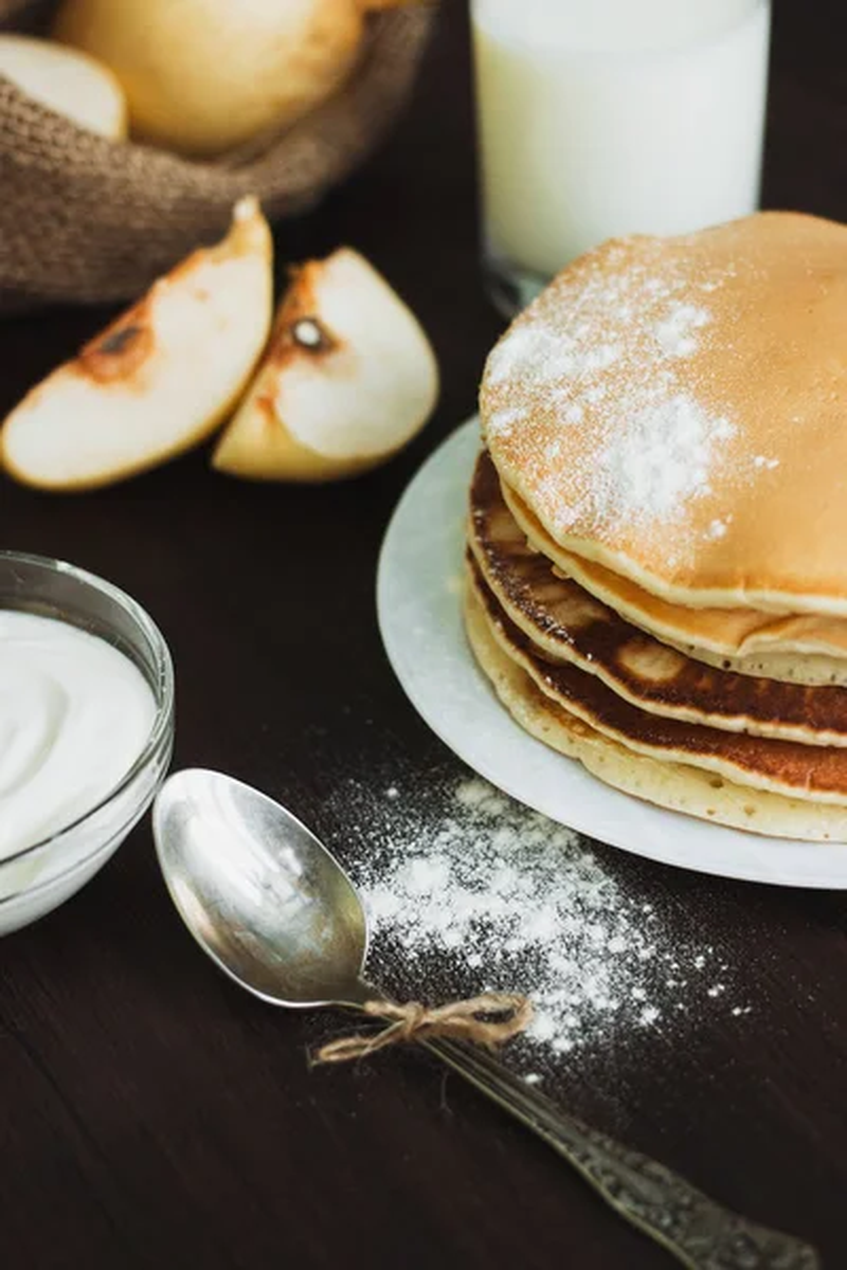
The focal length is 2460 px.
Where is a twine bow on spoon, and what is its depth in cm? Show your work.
Position in the image: (435, 1023)
Edge pixels: (316, 1053), (530, 1010)
Size in pixels = √((530 - 316)² + (1053 - 1010)²) = 218 px
Real size ≈ 4.6 cm
Distance from the camera = focal length × real size / size in pixels = 2460 × 4.6 / 218 = 51.9 cm
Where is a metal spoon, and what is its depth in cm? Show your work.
Position in the image: (325, 962)
Edge pixels: (153, 815), (814, 1266)
Size in pixels = √((814 - 153)² + (1266 - 815)²) = 800 px
Real size ≈ 17.5 cm
Distance from the camera = focal length × real size / size in pixels = 2460 × 17.5 / 800 = 53.8 cm
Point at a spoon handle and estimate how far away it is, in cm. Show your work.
Position in the image: (638, 1180)
Edge pixels: (426, 1044), (816, 1268)
Size in pixels = √((816 - 426)² + (1268 - 1044)²) = 450 px
Real size ≈ 8.8 cm
Distance from the camera = focal length × real size / size in pixels = 2460 × 8.8 / 450 = 48.1 cm
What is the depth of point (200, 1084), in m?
0.523
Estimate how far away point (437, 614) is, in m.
0.614
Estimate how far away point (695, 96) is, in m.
0.708
